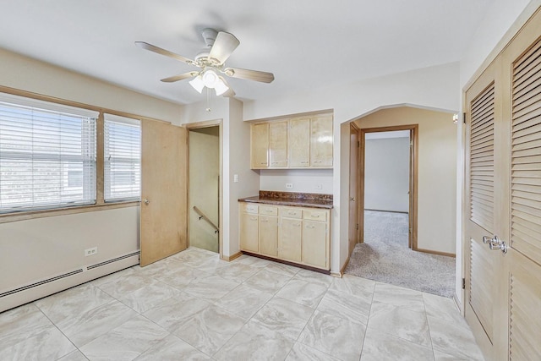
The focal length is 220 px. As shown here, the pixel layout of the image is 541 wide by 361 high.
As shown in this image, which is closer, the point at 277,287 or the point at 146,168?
the point at 277,287

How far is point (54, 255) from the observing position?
8.18 feet

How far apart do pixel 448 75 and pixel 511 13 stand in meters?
1.15

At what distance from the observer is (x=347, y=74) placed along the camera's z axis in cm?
260

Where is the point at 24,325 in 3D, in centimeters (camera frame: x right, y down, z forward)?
(-215, 127, 197)

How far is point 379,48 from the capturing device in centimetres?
205

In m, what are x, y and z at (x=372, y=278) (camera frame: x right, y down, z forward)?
(1.28, 1.24, 2.83)

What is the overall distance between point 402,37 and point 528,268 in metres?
1.81

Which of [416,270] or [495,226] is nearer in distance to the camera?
[495,226]

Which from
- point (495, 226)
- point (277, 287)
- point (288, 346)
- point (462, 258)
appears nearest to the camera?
point (495, 226)

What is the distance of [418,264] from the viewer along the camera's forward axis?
324 centimetres

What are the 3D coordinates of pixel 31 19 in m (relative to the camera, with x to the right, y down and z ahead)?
(-1.80, -1.21, 1.69)

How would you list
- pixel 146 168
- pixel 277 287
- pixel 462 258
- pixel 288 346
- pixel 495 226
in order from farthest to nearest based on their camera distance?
pixel 146 168
pixel 277 287
pixel 462 258
pixel 288 346
pixel 495 226

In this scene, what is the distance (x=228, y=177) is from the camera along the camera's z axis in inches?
134

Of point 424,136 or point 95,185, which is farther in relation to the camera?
point 424,136

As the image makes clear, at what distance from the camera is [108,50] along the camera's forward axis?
2.11 metres

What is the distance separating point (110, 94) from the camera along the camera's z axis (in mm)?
2965

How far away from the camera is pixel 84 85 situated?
2.72 meters

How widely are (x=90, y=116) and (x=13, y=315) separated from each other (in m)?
2.18

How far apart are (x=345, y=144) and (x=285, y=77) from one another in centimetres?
122

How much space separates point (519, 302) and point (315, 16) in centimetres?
210

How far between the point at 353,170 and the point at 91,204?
3.79 m

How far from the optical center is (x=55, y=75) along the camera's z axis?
2479 mm
